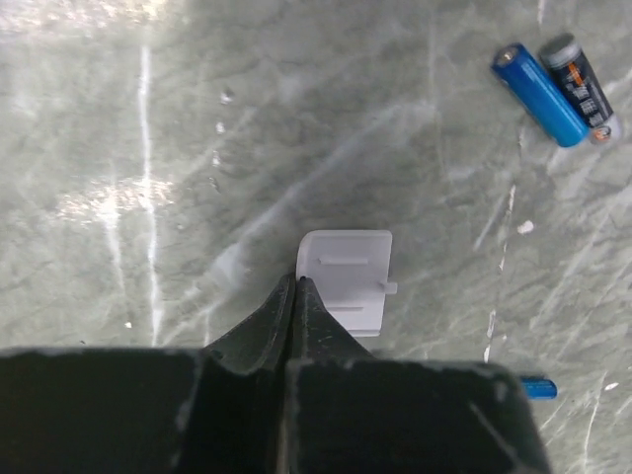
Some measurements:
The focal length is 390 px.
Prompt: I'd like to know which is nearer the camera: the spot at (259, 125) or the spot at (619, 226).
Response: The spot at (259, 125).

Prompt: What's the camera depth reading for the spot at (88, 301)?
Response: 14.1 cm.

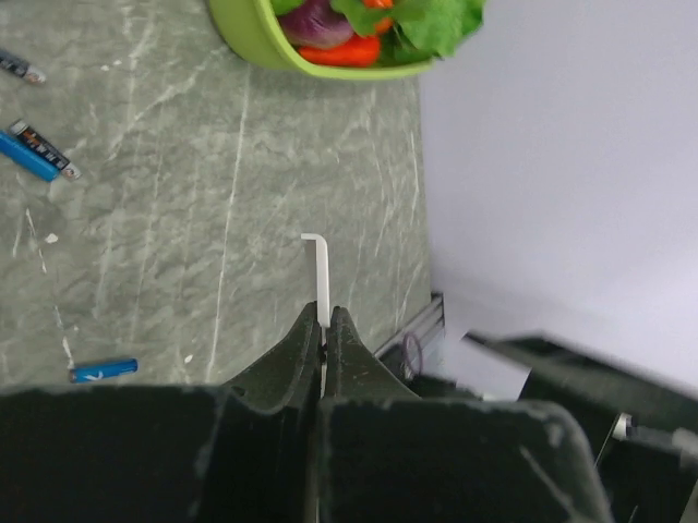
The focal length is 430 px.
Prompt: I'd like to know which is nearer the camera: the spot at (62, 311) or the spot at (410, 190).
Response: The spot at (62, 311).

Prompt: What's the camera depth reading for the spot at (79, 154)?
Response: 27.8 cm.

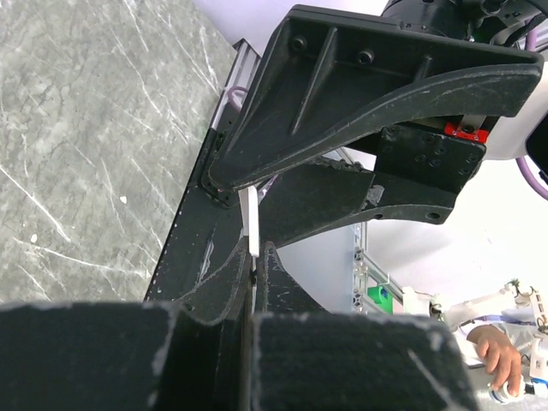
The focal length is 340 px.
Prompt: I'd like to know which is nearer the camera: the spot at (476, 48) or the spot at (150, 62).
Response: The spot at (476, 48).

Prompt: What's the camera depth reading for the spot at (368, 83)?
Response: 13.8 cm.

